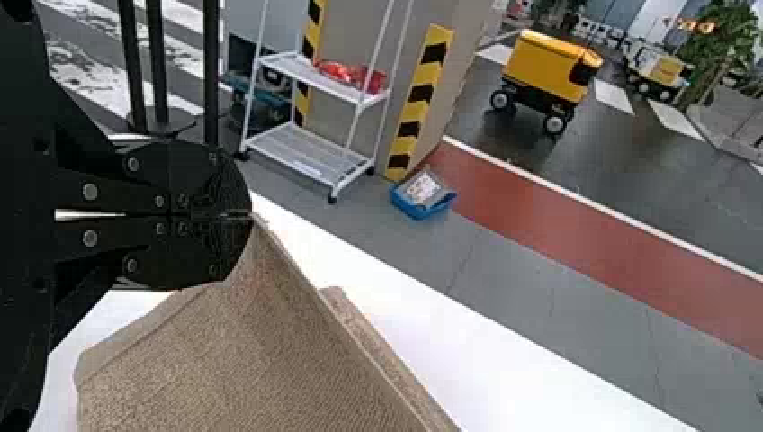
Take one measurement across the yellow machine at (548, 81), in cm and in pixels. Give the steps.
Physical span ≈ 69.8 cm
Endpoints: (508, 63), (582, 97)
Span in the image = √((582 - 508)² + (97 - 63)²) = 81 px
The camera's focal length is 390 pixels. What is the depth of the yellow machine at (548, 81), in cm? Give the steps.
Distance = focal length · physical span / span in the image = 390 · 69.8 / 81 = 336.1 cm
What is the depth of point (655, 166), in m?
3.674
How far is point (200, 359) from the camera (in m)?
0.238
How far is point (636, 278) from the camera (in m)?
1.989
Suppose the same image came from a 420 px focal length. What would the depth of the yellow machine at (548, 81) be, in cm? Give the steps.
Distance = focal length · physical span / span in the image = 420 · 69.8 / 81 = 361.9 cm
